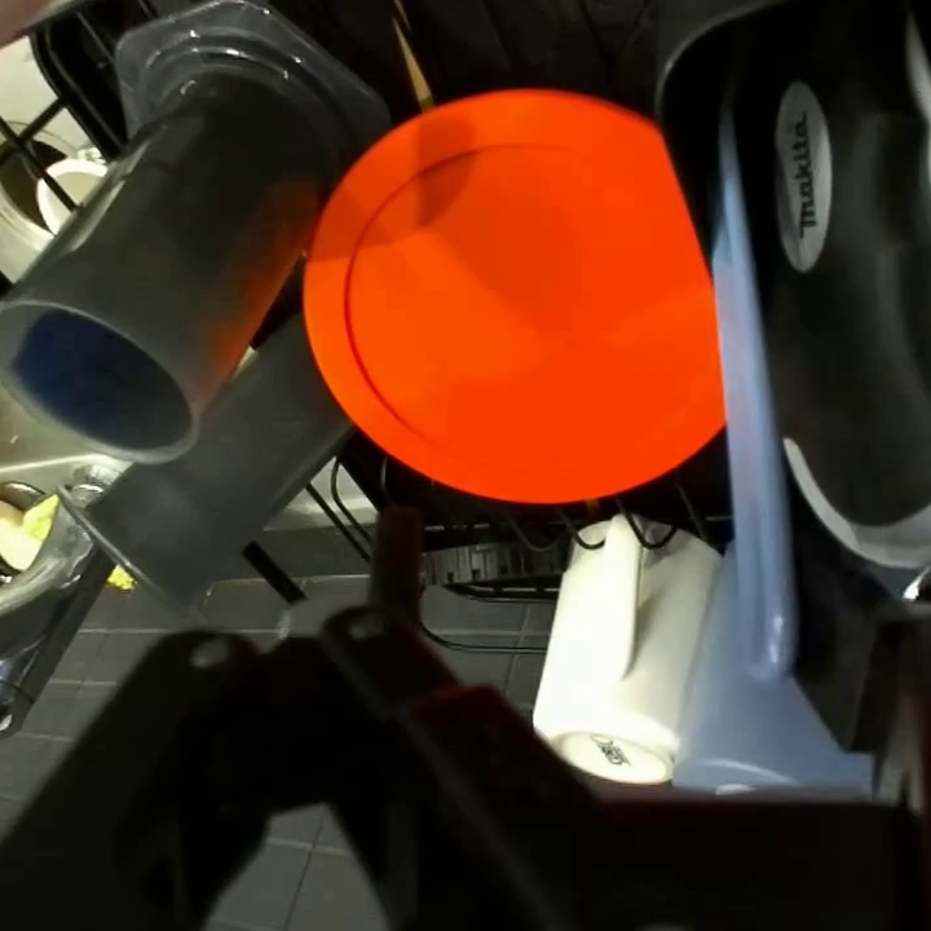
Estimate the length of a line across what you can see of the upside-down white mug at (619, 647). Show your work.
Actual size ≈ 6.6 cm
Edges: (551, 633), (692, 663)
Apparent size = √((692 - 551)² + (663 - 633)²) = 144 px
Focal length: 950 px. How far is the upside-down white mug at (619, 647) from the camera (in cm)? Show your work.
Distance from the camera = focal length · actual size / apparent size = 950 · 6.6 / 144 = 43.5 cm
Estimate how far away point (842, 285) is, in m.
0.182
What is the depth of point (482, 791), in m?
0.085
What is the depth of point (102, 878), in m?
0.080
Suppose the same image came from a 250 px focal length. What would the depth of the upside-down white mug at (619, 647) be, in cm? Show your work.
Distance from the camera = focal length · actual size / apparent size = 250 · 6.6 / 144 = 11.5 cm
